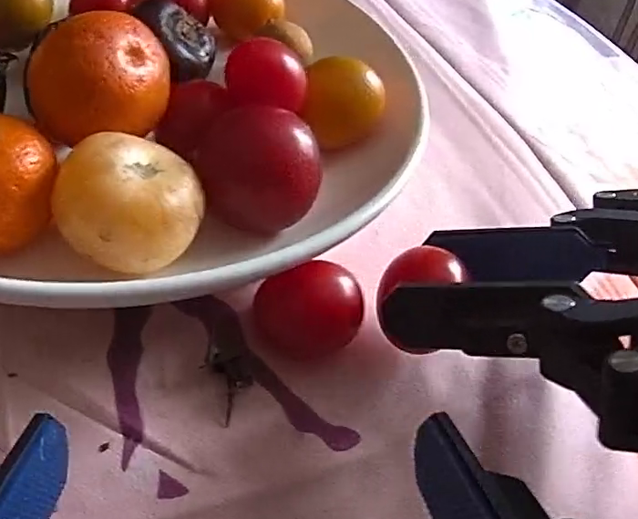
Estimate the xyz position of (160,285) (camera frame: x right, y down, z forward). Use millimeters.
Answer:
(-37, 6, 129)

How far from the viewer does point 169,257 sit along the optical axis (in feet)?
0.49

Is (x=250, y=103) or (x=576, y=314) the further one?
(x=250, y=103)

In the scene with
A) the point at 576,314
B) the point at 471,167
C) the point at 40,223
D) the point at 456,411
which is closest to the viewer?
the point at 576,314

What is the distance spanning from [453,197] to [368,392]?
110mm

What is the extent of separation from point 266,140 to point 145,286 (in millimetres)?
61

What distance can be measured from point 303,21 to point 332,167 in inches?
4.40

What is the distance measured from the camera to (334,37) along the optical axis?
267 mm

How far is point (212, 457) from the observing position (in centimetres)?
14.0

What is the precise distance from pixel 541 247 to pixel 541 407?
0.05 meters

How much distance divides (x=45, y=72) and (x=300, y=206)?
8.8 cm

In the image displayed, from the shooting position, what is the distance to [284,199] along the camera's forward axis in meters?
0.17

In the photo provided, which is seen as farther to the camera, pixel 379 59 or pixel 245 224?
pixel 379 59

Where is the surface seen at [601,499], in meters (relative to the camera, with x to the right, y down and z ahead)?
(0.095, 0.076, 0.155)

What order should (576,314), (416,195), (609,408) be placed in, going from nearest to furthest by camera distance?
(609,408)
(576,314)
(416,195)

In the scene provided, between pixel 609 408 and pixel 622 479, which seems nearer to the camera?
pixel 609 408

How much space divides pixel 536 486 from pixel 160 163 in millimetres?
148

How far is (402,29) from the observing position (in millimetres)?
343

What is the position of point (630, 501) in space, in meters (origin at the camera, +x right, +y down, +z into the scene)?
(0.108, 0.079, 0.156)

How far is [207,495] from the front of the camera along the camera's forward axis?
0.13 metres

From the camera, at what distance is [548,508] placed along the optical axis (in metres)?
0.15

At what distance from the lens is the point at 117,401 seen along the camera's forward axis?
14.3cm

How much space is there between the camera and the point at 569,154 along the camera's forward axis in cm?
29.2
